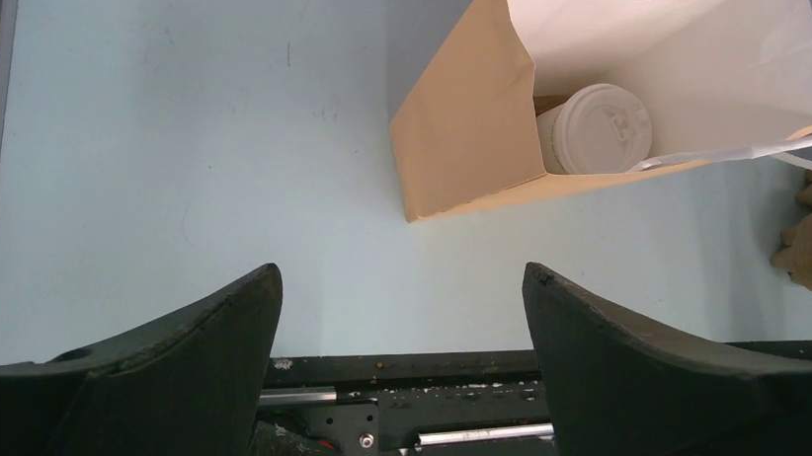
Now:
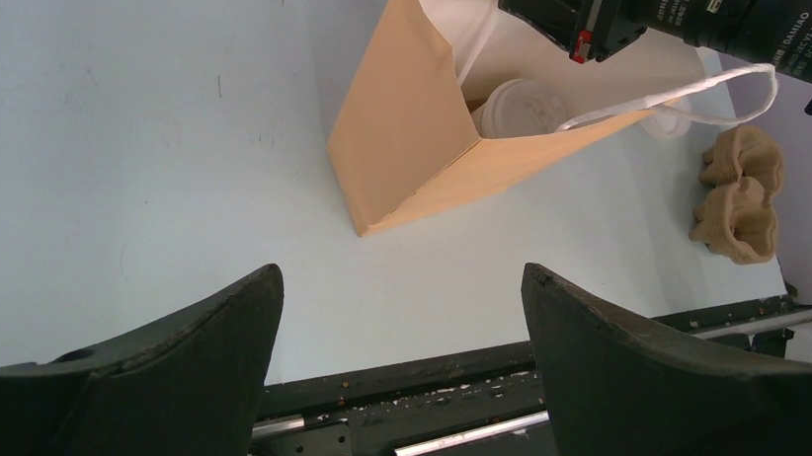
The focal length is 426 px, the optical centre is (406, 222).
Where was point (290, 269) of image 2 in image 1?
[339, 248]
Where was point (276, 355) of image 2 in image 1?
[316, 329]
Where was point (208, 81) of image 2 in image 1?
[278, 49]
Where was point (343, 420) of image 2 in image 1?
[373, 400]
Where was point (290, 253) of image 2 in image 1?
[339, 232]
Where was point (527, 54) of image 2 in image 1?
[619, 51]
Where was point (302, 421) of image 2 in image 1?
[335, 395]
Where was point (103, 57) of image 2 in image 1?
[181, 18]
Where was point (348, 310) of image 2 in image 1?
[390, 294]
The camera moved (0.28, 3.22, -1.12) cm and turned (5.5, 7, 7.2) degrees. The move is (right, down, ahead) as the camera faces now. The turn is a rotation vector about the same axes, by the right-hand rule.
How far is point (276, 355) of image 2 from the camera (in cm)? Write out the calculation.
In image 1: (316, 329)
Lens distortion: small
Corrected for the turn = (316, 329) rotated by (-5.5, -7, -7.2) degrees = (274, 393)
Shift in y = 393 - 355 = 38 px
Pixels from centre = 393 - 222 = 171 px
Depth = (focal length * move down - pixels from centre * move ahead) / shift = (426 * 3.22 - 171 * (-1.12)) / 38 = (1371.72 - (-191.52)) / 38 = 1563.24 / 38 = 41.1 cm
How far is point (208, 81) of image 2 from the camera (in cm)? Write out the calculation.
In image 1: (278, 49)
Lens distortion: small
Corrected for the turn = (278, 49) rotated by (-5.5, -7, -7.2) degrees = (205, 109)
Shift in y = 109 - 81 = 28 px
Pixels from centre = 109 - 222 = -113 px
Depth = (focal length * move down - pixels from centre * move ahead) / shift = (426 * 3.22 - (-113) * (-1.12)) / 28 = (1371.72 - 126.56) / 28 = 1245.16 / 28 = 44.5 cm
